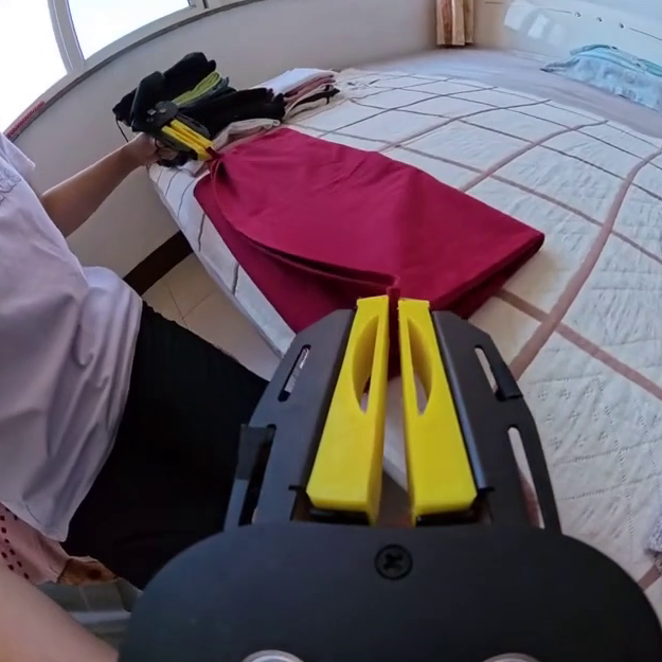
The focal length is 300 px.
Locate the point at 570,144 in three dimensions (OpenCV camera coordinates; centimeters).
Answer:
(42.7, -36.9, 37.1)

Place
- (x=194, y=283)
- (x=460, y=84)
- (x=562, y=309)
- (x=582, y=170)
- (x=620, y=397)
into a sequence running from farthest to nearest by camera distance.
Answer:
(x=194, y=283), (x=460, y=84), (x=582, y=170), (x=562, y=309), (x=620, y=397)

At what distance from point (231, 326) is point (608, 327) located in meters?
1.173

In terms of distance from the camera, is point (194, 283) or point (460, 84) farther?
point (194, 283)

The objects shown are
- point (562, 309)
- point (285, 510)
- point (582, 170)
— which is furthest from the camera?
point (582, 170)

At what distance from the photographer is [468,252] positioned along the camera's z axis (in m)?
0.236

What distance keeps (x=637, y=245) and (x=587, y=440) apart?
0.267 meters

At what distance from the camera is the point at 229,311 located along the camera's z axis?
4.005 feet

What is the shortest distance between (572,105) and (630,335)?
0.882m

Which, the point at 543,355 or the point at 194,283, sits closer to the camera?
the point at 543,355

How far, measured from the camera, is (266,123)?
639 millimetres

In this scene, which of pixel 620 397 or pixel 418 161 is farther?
pixel 418 161

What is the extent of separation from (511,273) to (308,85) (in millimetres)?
832

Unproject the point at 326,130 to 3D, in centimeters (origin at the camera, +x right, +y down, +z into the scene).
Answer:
(-2.9, -43.1, 56.9)

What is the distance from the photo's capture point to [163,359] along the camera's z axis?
1.256 ft

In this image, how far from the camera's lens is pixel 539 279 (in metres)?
0.224

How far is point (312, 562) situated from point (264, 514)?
0.060 feet

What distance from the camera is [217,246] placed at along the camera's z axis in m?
0.474

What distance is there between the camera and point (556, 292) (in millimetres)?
211

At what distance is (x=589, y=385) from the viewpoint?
6.28 inches

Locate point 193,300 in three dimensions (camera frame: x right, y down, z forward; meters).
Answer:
(-0.649, -0.142, 1.341)

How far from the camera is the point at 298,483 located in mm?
64

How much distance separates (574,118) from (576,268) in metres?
0.644
